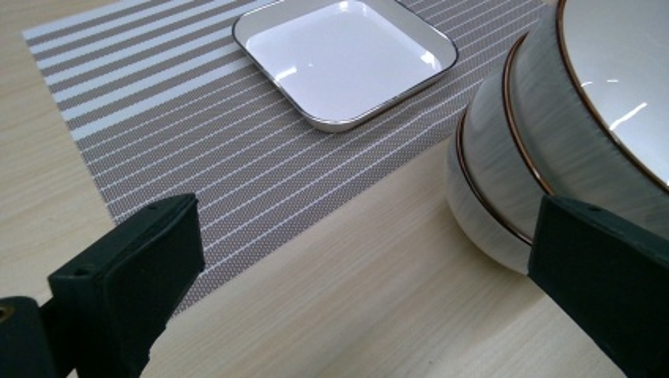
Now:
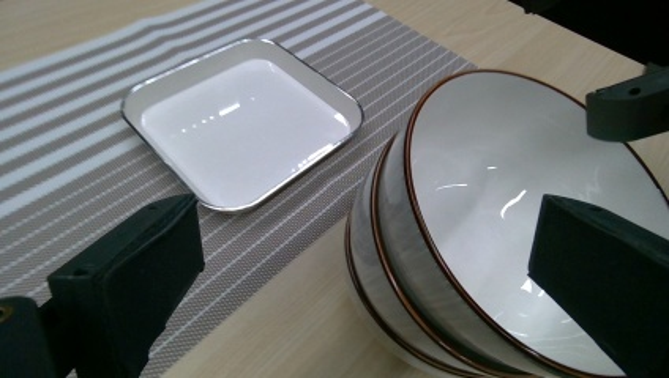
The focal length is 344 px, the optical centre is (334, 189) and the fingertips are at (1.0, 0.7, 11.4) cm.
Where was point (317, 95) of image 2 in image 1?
[410, 36]
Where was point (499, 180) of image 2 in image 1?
[620, 92]
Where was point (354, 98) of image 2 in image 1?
[449, 38]
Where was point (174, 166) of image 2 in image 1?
[279, 85]
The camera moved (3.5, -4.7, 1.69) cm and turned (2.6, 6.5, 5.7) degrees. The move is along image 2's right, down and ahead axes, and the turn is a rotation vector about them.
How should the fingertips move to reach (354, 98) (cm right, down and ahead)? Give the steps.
Same point in image 1: (449, 38)
Lens distortion: small
With the camera's turn undone = (449, 38) rotated by (-2.6, -6.5, -5.7) degrees = (391, 52)
Parallax in y = 52 - 98 = -46 px
Pixels from centre = 52 - 189 = -137 px
Depth = (focal length * move down - pixels from centre * move ahead) / parallax = (344 * (-4.7) - (-137) * 1.69) / (-46) = (-1616.8 - (-231.53)) / (-46) = -1385.27 / (-46) = 30.1 cm
Right of the camera = (x - centre x) * depth / focal length = (354 - 334) * 30.1 / 344 = 1.8 cm
Down from the camera = (y - centre y) * depth / focal length = (98 - 189) * 30.1 / 344 = -8.0 cm
Offset = (right, down, depth) - fingertips = (1.8, -8.0, 30.1) - (1.0, 0.7, 11.4) = (0.8, -8.7, 18.7) cm
Between the fingers? no
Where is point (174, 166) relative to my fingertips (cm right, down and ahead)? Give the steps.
Same point in image 1: (279, 85)
Lens distortion: small
With the camera's turn undone = (279, 85) rotated by (-2.6, -6.5, -5.7) degrees = (230, 107)
Parallax in y = 107 - 166 = -59 px
Pixels from centre = 107 - 189 = -82 px
Depth = (focal length * move down - pixels from centre * move ahead) / parallax = (344 * (-4.7) - (-82) * 1.69) / (-59) = (-1616.8 - (-138.58)) / (-59) = -1478.22 / (-59) = 25.1 cm
Right of the camera = (x - centre x) * depth / focal length = (174 - 334) * 25.1 / 344 = -11.7 cm
Down from the camera = (y - centre y) * depth / focal length = (166 - 189) * 25.1 / 344 = -1.7 cm
Offset = (right, down, depth) - fingertips = (-11.7, -1.7, 25.1) - (1.0, 0.7, 11.4) = (-12.7, -2.4, 13.7) cm
Between the fingers? no
